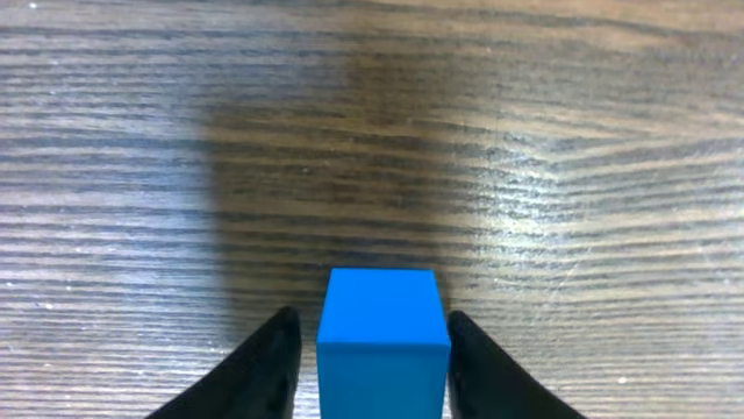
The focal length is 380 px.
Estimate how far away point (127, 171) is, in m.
0.086
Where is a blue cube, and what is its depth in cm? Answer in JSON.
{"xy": [384, 339], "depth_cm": 7.2}
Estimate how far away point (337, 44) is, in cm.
7.6
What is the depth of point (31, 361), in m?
0.107
